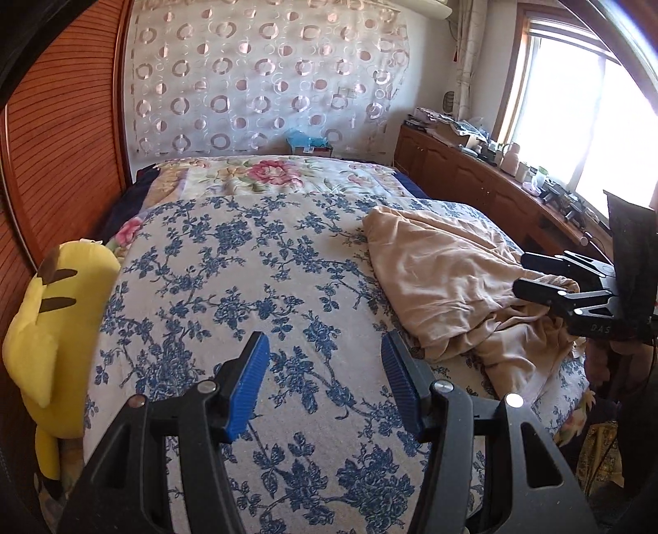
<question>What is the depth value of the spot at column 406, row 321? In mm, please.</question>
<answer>The camera is 227 mm from the spot at column 406, row 321.</answer>
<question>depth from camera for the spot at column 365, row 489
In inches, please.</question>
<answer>The spot at column 365, row 489 sits about 4.7 in away.</answer>
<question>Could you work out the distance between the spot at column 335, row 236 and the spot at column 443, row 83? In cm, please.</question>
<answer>Roughly 246.6 cm.</answer>
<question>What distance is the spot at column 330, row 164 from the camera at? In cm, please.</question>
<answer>130.7 cm.</answer>
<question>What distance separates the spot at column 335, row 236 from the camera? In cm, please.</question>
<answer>32.8 cm, roughly.</answer>
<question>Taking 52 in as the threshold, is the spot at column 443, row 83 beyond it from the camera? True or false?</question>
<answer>True</answer>
